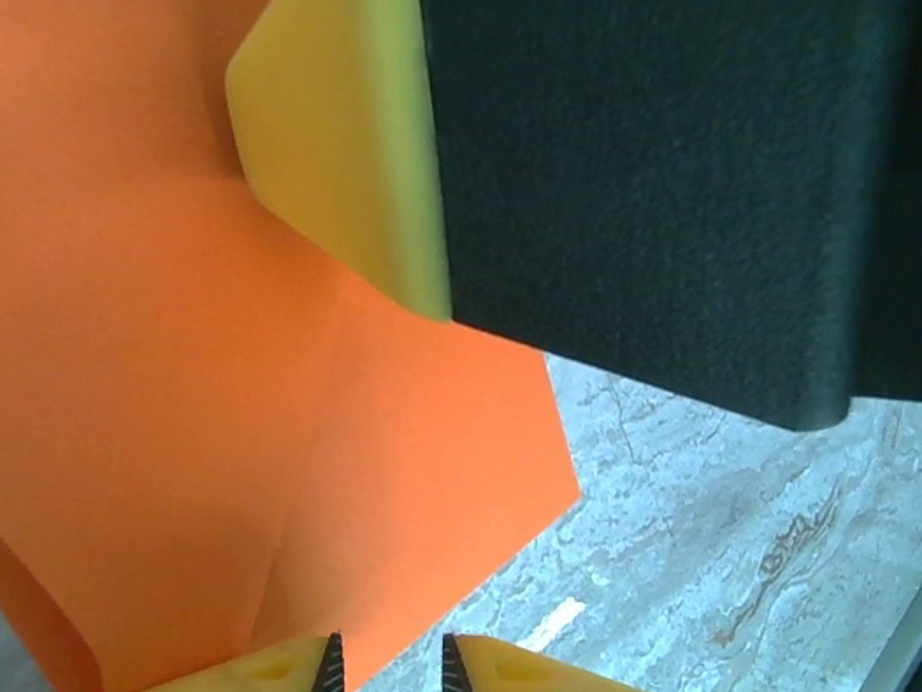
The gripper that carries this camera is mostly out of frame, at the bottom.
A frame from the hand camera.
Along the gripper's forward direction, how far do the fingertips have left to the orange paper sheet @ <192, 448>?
~1.1 centimetres

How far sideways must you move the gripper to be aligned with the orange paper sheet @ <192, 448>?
left: 2.6 centimetres

